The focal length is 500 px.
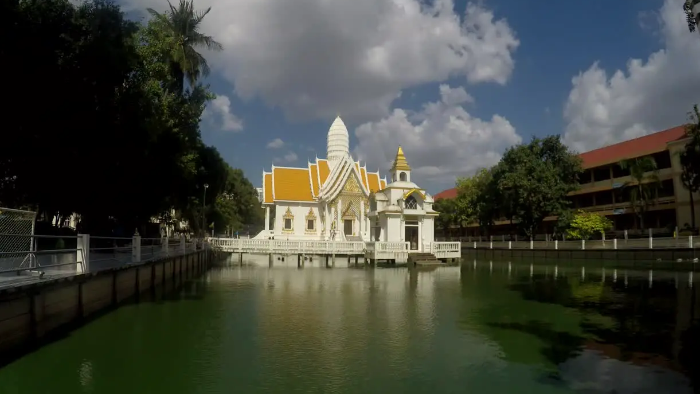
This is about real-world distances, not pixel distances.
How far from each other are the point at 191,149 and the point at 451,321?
16473mm

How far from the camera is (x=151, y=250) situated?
19218 mm

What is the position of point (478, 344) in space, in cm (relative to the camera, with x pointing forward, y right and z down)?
(1018, 260, 298)

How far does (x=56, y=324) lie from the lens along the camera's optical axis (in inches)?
406

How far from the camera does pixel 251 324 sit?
1199 centimetres

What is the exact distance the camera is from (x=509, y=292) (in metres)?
18.0

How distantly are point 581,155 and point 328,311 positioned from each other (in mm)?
42326

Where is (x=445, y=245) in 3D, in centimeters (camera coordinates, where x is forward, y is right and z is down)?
(3180, 600, 308)

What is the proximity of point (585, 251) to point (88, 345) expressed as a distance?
1267 inches

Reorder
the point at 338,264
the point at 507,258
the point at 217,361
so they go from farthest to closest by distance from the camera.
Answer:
the point at 507,258 > the point at 338,264 > the point at 217,361

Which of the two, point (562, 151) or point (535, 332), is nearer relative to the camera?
point (535, 332)

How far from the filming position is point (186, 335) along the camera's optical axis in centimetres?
1098

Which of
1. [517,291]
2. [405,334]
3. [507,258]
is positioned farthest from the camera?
[507,258]

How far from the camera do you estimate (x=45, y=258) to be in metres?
11.2

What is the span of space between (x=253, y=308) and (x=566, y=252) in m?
28.0

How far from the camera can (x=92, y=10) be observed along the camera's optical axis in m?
15.4

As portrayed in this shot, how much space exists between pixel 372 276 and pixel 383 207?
898cm

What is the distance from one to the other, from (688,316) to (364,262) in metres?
20.7

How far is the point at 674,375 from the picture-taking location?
7983 mm

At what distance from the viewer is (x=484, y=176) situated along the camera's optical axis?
171 feet

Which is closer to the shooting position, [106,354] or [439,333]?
[106,354]

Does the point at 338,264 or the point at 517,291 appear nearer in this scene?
the point at 517,291

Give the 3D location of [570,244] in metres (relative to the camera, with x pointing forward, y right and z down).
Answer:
(35.90, 15.63, 3.39)
